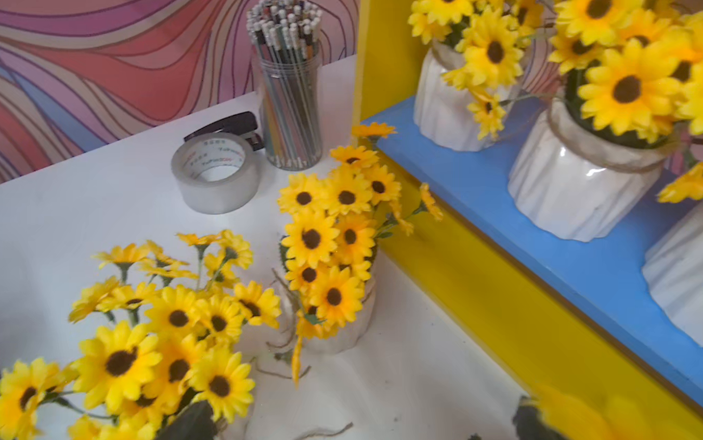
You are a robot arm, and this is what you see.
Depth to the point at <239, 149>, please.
474 mm.

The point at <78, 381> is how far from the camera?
174 mm.

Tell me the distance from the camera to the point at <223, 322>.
245 mm.

